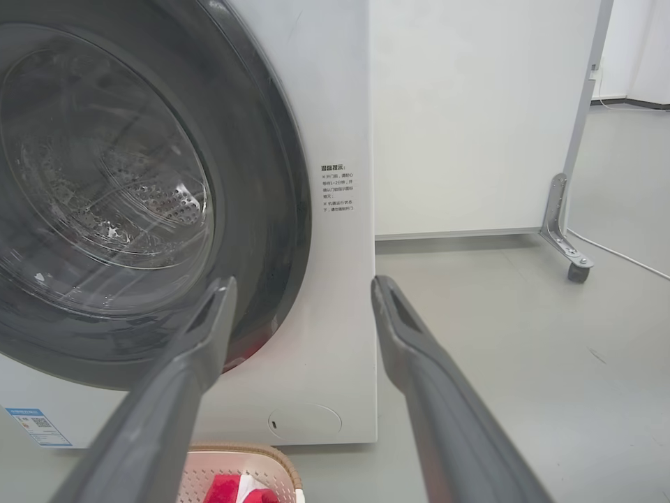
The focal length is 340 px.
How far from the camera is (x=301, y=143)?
0.311 meters

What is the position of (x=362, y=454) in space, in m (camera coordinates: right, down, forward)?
(0.047, 0.348, 0.570)

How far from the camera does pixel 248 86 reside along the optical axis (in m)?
0.285

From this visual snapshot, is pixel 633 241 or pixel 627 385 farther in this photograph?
pixel 633 241

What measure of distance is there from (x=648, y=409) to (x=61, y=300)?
3.221ft

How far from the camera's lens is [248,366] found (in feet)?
1.516

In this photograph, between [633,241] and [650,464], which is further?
[633,241]

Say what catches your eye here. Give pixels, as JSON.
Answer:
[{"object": "cable", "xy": [665, 276]}]

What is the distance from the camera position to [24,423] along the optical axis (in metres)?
0.529

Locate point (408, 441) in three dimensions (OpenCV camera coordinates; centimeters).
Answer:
(12.9, 33.2, 58.8)

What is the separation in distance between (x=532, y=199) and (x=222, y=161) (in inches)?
39.38

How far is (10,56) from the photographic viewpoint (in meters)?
0.301

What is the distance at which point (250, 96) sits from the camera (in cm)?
28.9

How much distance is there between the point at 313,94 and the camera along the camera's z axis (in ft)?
1.048

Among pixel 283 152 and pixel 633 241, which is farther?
pixel 633 241

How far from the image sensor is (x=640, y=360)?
724 mm

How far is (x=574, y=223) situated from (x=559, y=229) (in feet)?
0.908

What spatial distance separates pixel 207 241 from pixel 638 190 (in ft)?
5.985
